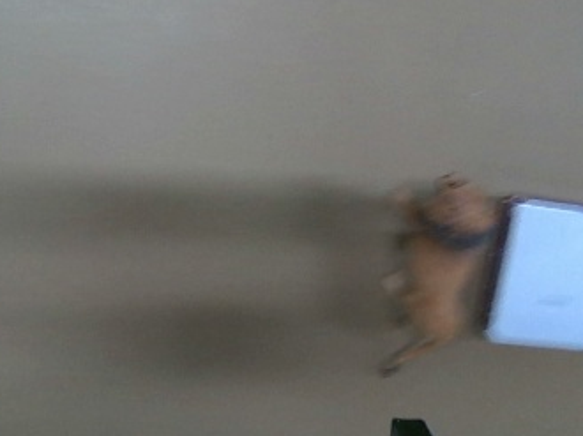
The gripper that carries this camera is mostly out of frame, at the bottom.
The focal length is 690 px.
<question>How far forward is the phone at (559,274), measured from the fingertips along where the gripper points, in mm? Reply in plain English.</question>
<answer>The axial distance from the jaws to the phone at (559,274) is 246mm.</answer>
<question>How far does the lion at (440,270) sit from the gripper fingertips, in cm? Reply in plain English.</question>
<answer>From the fingertips, the distance to the lion at (440,270) comes to 23.5cm.</answer>
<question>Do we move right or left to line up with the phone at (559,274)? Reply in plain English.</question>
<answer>The phone at (559,274) is positioned to the gripper's right.</answer>
